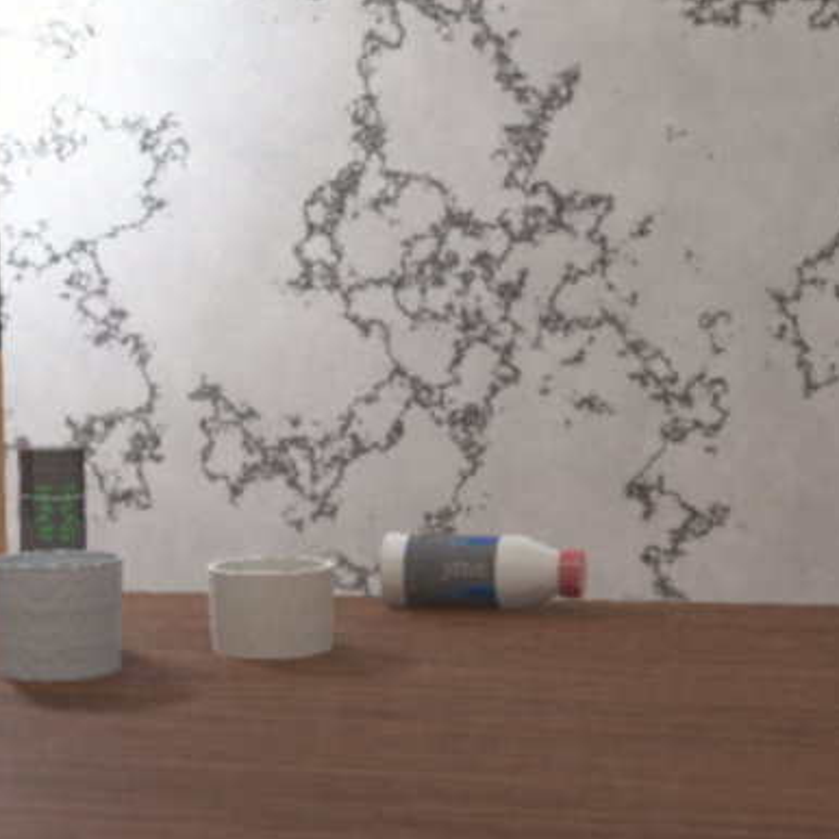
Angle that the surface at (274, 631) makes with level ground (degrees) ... 87 deg
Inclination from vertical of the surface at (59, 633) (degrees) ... 3 deg
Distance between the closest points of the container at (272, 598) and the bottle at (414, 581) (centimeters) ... 10.4 cm
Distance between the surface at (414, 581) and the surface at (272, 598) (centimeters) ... 17.3 cm
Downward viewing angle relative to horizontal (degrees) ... 3 deg
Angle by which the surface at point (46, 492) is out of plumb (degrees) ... 0 deg
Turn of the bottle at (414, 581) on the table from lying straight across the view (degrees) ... 13 deg
